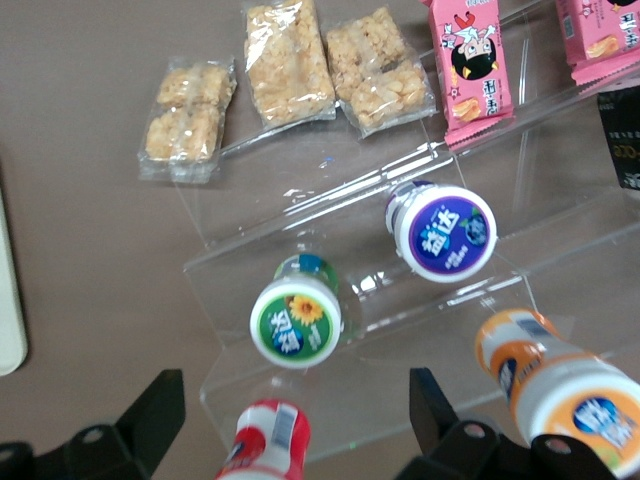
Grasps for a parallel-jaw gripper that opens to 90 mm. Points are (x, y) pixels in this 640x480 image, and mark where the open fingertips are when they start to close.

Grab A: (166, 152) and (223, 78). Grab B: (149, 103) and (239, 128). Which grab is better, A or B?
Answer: B

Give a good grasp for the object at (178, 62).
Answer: [[146, 113], [237, 128]]

